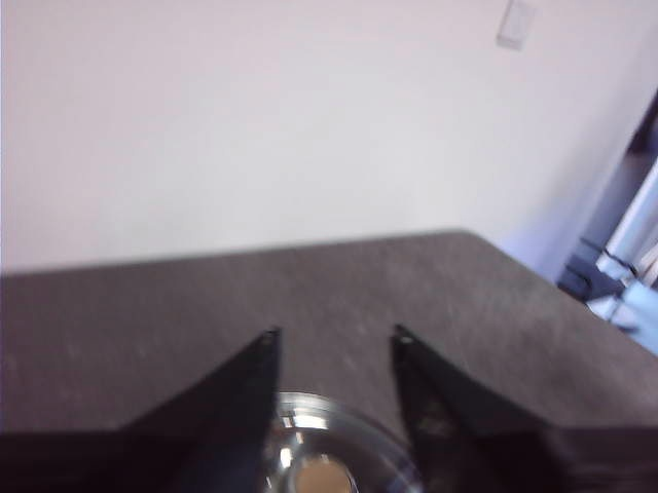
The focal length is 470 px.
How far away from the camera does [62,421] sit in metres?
0.515

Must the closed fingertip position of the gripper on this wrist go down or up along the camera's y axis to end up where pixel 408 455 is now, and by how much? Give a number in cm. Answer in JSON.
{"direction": "down", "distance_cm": 15.8}

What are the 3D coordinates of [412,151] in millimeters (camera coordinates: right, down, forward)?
(164, -206, 1006)

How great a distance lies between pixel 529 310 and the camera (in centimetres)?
93.5

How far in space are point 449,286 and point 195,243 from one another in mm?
505

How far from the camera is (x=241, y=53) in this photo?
70.7cm

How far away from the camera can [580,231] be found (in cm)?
163.1

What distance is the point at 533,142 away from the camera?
1213 mm

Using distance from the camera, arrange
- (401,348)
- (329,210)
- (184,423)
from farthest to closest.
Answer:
(329,210) > (401,348) > (184,423)

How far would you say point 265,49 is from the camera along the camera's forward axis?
72.4 cm

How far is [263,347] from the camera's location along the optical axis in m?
0.114

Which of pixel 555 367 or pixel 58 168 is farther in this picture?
pixel 555 367

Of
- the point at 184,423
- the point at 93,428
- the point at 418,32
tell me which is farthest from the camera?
the point at 418,32

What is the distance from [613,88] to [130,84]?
4.031 ft

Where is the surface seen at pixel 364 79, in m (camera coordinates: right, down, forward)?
(0.050, -0.305, 0.850)

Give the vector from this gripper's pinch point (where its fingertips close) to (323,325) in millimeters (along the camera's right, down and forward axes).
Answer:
(-23, 97, 633)

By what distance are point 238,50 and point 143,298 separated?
0.402 m

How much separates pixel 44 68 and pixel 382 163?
61.0 cm

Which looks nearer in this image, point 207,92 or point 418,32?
point 207,92

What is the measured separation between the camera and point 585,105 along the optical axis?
4.089 ft

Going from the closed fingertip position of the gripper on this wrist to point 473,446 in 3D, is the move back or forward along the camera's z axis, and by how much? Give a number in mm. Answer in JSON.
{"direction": "back", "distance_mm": 47}

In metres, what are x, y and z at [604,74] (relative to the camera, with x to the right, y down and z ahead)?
(0.694, -0.450, 1.219)

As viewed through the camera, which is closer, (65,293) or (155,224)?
(65,293)

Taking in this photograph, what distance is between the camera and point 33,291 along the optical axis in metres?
0.683

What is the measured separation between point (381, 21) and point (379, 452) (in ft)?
2.262

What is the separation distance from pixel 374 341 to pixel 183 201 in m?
0.395

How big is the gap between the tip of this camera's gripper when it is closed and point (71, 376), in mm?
565
